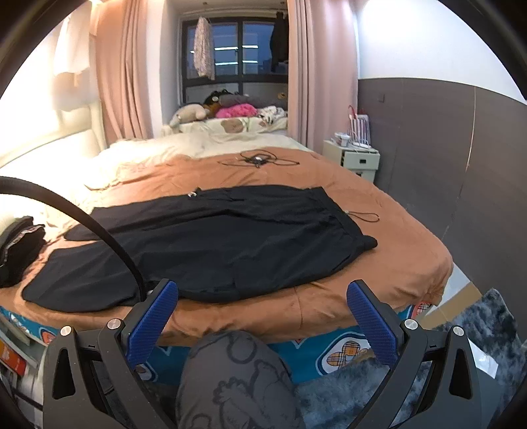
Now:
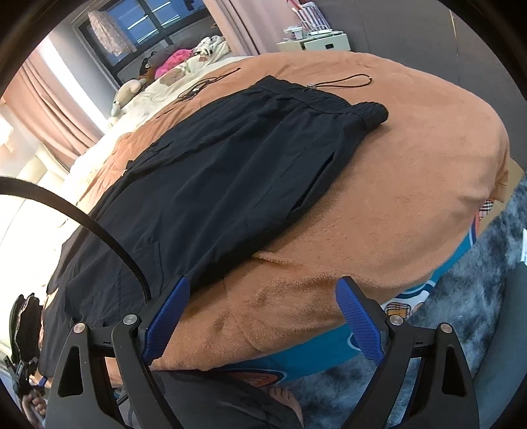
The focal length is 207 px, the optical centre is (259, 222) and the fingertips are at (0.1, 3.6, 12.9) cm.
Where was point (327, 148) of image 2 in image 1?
[346, 252]
